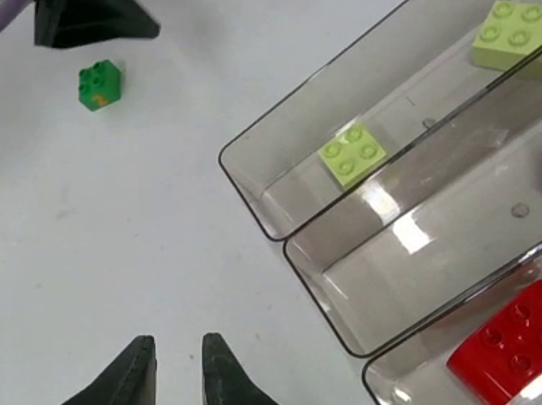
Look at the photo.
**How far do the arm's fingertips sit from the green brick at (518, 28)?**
29.7 centimeters.

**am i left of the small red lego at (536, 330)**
Yes.

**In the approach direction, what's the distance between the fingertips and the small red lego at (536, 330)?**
6.0 centimeters.

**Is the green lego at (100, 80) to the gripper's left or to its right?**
Left.

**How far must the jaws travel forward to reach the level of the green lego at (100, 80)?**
35.7 centimeters.

